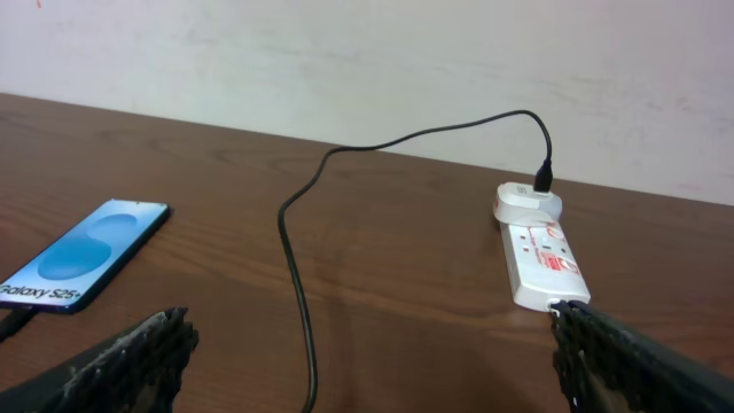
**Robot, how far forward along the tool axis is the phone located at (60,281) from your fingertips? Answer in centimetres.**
Roughly 18.2cm.

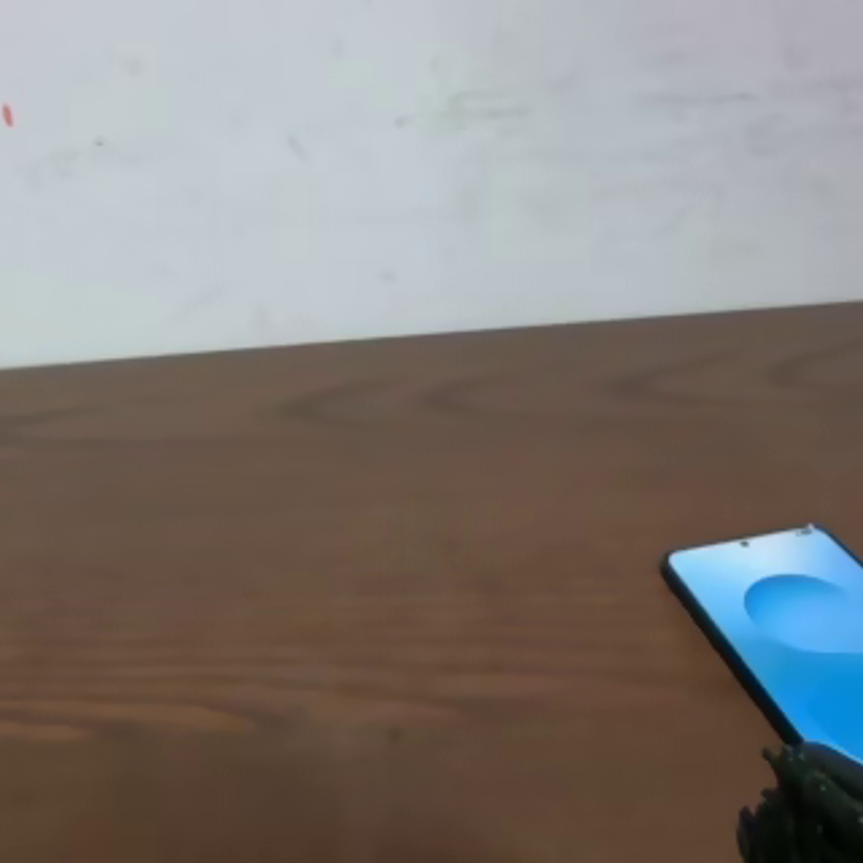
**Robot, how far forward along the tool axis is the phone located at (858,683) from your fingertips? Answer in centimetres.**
Roughly 17.0cm.

